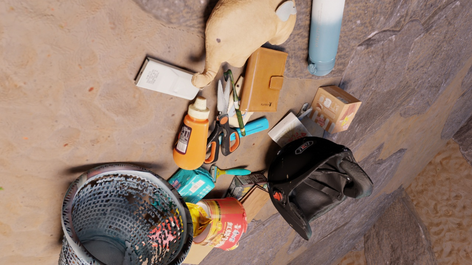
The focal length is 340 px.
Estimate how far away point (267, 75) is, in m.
0.680
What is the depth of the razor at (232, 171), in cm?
86.1
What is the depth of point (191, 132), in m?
0.633
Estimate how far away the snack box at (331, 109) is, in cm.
91.8
